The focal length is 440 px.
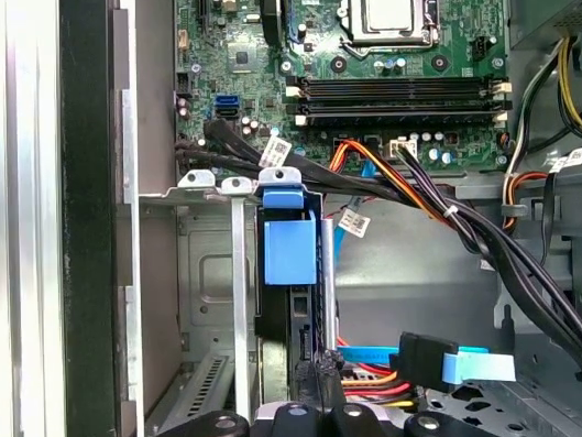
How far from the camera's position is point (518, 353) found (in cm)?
32.5

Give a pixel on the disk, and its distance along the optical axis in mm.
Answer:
[289,249], 179 mm

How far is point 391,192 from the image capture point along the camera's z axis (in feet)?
0.88

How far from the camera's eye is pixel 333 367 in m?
0.17

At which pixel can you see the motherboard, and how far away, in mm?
(379,40), 315 mm

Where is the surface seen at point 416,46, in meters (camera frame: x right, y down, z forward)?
(0.092, -0.126, 0.316)

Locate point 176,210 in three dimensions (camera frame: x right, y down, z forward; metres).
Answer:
(-0.087, -0.006, 0.332)

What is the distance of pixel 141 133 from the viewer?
9.44 inches

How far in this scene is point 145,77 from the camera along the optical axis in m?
0.25

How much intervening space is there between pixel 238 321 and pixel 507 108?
0.801 feet

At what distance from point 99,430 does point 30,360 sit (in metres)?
0.22

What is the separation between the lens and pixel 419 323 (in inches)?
13.31

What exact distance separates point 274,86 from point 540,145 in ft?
0.68

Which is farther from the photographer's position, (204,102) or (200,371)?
(204,102)

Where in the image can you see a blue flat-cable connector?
[457, 364]

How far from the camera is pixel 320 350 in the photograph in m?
0.19

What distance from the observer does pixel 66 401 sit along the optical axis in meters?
0.16

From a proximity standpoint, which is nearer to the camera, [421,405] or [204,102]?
[421,405]

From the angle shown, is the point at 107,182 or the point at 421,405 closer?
the point at 107,182

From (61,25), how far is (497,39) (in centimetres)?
29.6
